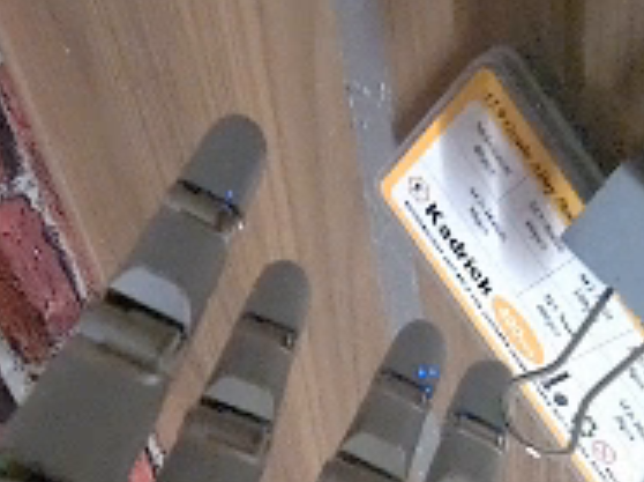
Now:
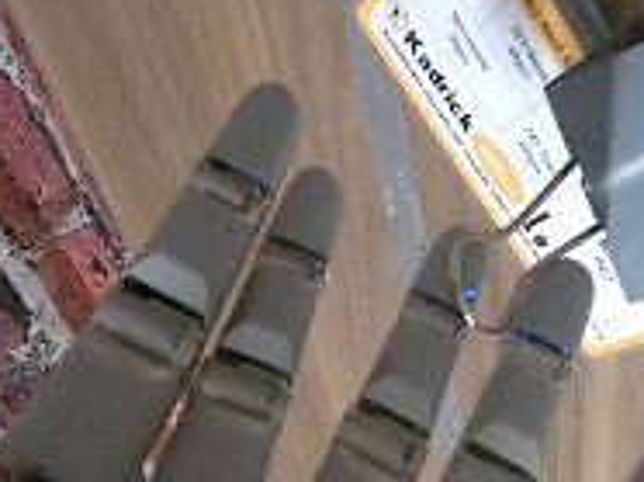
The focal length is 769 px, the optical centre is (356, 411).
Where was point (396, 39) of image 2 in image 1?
[417, 210]
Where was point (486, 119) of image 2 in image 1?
[505, 284]
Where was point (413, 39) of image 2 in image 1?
[434, 211]
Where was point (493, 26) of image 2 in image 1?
[511, 200]
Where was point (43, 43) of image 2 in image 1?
[65, 171]
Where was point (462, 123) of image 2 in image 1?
[481, 287]
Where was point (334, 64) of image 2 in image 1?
[352, 221]
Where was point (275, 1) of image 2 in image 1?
[297, 162]
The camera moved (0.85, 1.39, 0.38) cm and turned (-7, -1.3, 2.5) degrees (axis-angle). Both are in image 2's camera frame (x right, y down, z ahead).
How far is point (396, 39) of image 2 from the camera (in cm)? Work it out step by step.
Same point in image 1: (417, 210)
Lens distortion: small, but non-square pixels can throw off triangulation
Depth by eye ≈ 21.9 cm
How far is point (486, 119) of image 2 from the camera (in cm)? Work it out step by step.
Same point in image 1: (505, 284)
Lens distortion: small, but non-square pixels can throw off triangulation
Depth by eye ≈ 21.7 cm
